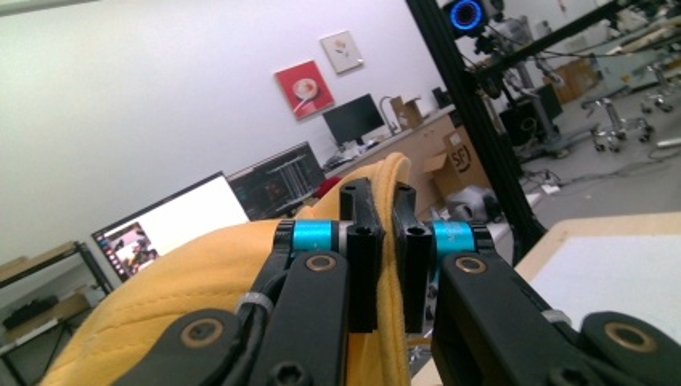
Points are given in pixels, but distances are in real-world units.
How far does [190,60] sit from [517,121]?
10.786ft

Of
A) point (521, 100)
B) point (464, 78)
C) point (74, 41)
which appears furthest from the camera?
point (521, 100)

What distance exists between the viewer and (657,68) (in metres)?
3.219

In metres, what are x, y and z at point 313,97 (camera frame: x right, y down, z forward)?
(-0.279, -0.989, 3.622)

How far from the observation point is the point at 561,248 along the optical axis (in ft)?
2.096

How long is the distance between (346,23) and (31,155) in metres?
3.161

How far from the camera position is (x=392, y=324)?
8.1 centimetres

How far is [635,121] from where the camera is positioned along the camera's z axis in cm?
274.5

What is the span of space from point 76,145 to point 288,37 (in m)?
2.137

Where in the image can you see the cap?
(199,282)

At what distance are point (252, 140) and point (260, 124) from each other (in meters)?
0.181

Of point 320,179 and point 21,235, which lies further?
point 21,235

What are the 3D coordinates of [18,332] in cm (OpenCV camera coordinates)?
(-211.3, 91.4, 227.5)

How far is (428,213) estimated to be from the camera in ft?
10.896

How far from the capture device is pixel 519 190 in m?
1.466

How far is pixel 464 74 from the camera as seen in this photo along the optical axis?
1405 mm

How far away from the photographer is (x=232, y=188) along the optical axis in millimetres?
1850

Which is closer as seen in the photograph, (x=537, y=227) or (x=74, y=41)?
(x=537, y=227)
